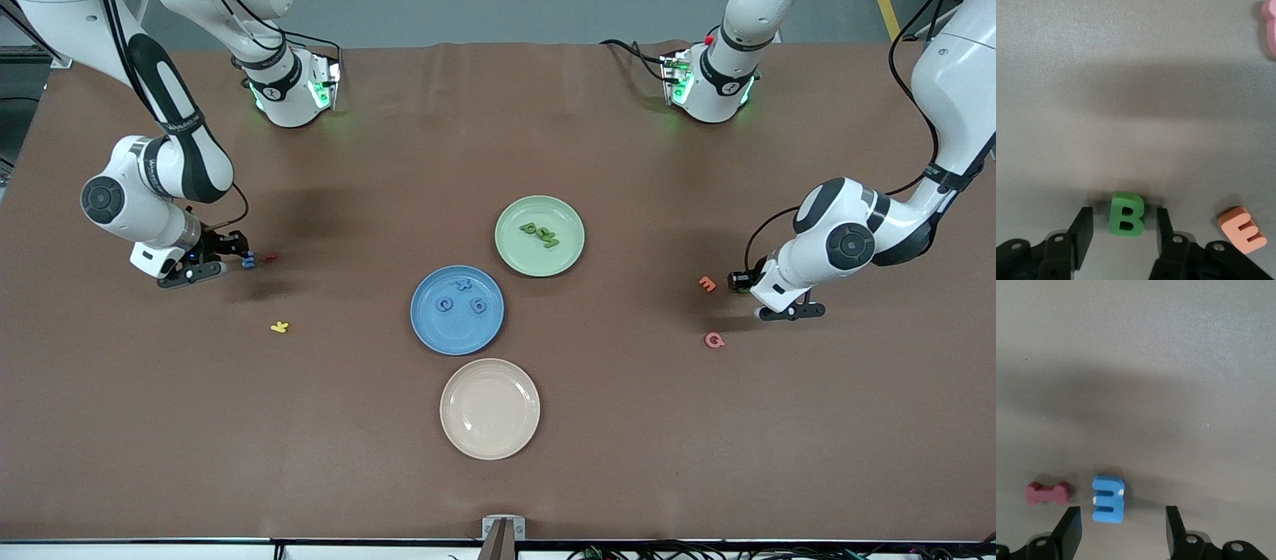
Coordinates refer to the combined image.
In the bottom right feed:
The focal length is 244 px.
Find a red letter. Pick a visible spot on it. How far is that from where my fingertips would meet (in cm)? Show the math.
Where the fingertips would meet: pixel (1122, 520), depth ≈ 16.4 cm
Red letter: pixel (1047, 493), depth ≈ 18.5 cm
Forward = object depth - fingertip depth = 18.5 - 16.4 = 2.1 cm
Right of the fingertips ≈ -5.9 cm
Down from the fingertips ≈ -1.3 cm
Total distance = √(forward² + right² + down²) = √(2.1² + (-5.9)² + (-1.3)²) = 6.4 cm
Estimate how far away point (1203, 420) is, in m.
0.171
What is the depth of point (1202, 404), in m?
0.168
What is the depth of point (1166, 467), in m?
0.182
